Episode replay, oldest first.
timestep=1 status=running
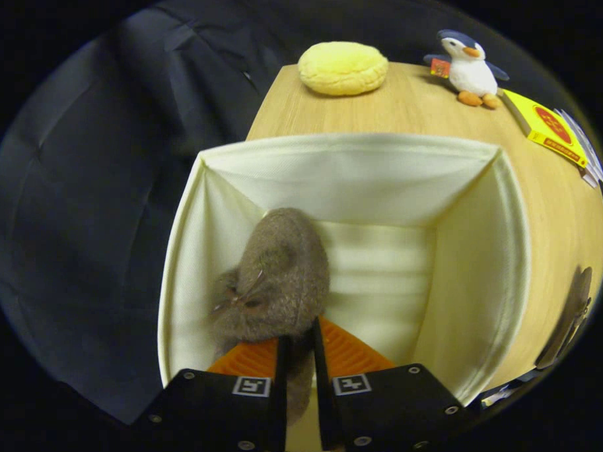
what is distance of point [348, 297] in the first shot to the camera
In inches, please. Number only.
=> 8.9
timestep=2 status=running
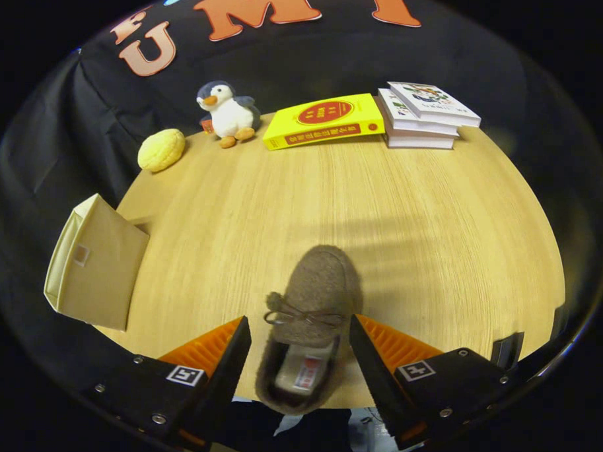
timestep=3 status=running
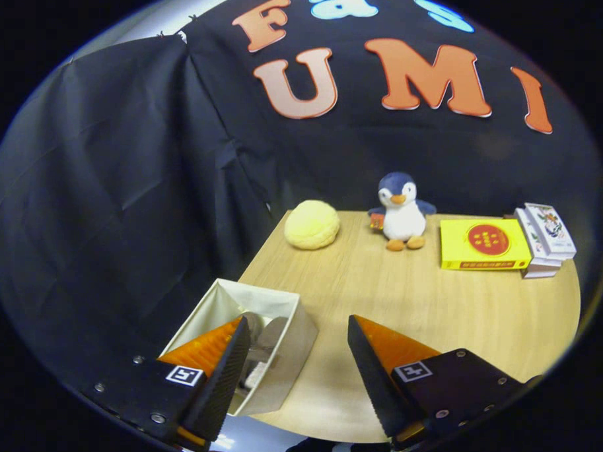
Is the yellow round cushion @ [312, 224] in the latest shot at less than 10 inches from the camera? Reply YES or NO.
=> NO.
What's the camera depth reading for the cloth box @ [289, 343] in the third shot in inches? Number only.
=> 11.1
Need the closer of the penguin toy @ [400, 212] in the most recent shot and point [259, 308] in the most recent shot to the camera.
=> point [259, 308] in the most recent shot
